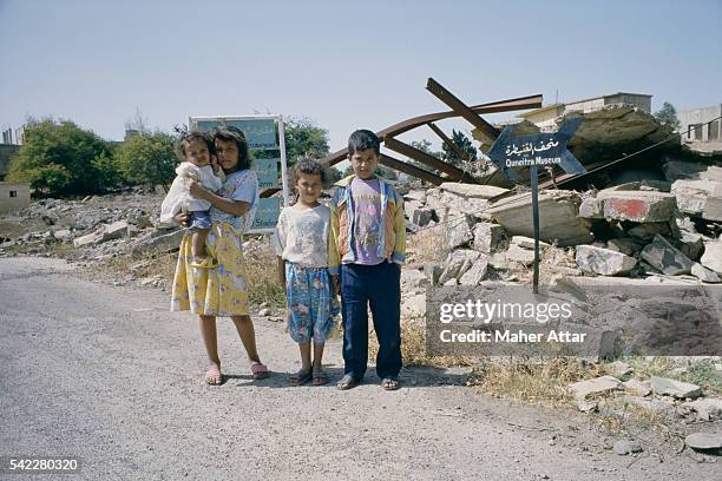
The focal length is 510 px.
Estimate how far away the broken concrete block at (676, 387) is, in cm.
313.3
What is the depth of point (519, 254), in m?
5.539
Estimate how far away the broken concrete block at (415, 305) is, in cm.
488.3
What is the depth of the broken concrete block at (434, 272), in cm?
551.2
